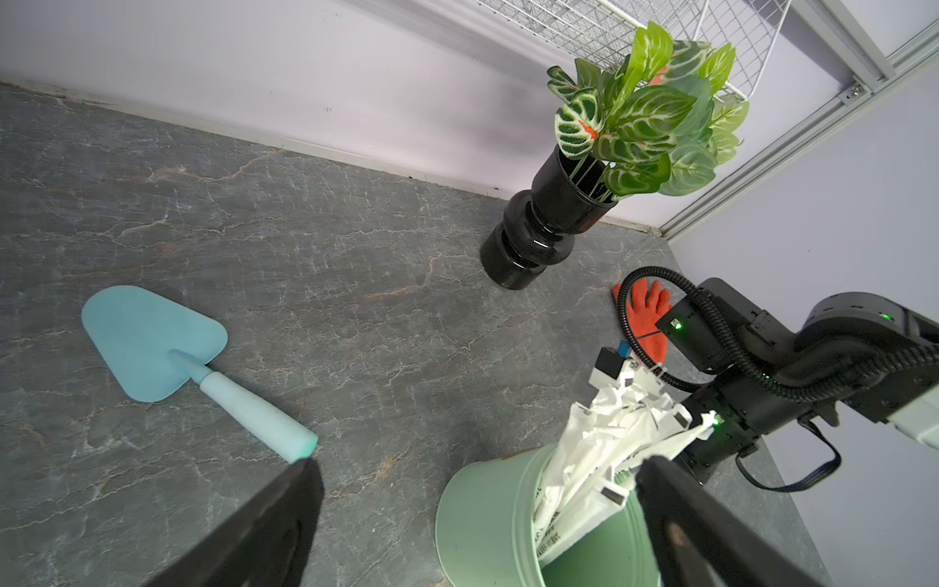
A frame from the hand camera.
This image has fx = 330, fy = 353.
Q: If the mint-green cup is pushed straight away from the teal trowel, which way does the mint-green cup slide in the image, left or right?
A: Right
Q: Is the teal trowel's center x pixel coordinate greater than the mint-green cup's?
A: No
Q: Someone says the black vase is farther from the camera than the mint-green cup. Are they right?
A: Yes
